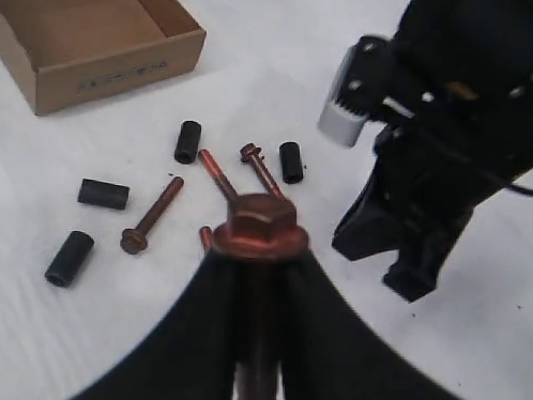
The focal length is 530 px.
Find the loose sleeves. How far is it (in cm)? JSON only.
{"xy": [104, 195], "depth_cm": 37.4}
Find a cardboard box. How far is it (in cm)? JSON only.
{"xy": [88, 76], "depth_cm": 40.2}
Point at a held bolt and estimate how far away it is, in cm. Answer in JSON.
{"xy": [257, 227], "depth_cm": 10.2}
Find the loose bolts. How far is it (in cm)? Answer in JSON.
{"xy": [153, 215], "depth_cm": 38.3}
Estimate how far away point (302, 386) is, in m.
0.078
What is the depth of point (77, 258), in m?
0.341
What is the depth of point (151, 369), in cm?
7.0
